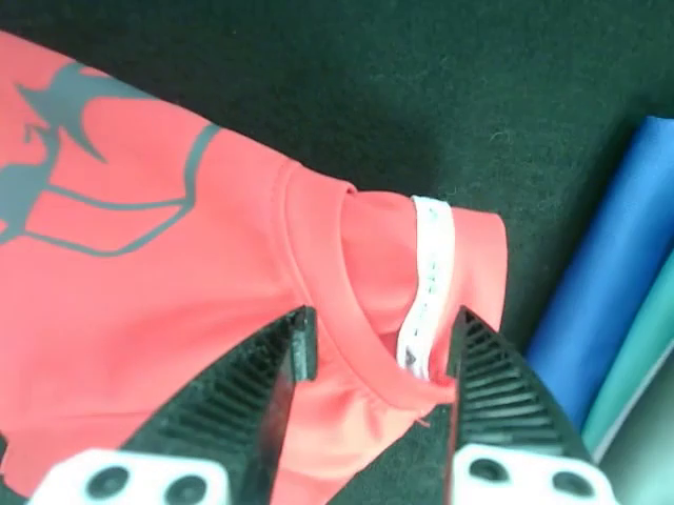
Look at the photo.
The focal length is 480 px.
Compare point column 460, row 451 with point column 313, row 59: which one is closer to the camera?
It's point column 460, row 451.
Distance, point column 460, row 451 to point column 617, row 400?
My estimate is 126 mm.
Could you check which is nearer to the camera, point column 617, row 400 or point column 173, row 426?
Should be point column 173, row 426.
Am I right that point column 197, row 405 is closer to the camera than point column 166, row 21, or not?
Yes.
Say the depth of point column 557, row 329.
Looks like 185 mm.
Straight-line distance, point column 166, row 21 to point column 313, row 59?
Close to 54 mm.
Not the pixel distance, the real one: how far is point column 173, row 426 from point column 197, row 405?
Around 7 mm.
